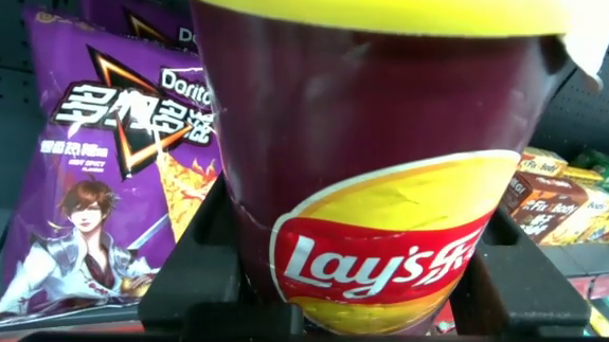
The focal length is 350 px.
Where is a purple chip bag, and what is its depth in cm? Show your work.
Location: (126, 166)
Edge pixels: (91, 306), (130, 39)
Apparent size = √((130 - 91)² + (306 - 39)²) = 270 px
Physical size ≈ 20.5 cm
Depth = focal length · physical size / apparent size = 350 · 20.5 / 270 = 26.6 cm
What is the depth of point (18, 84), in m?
0.391
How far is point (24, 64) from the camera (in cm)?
38.2
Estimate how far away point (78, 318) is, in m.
0.263
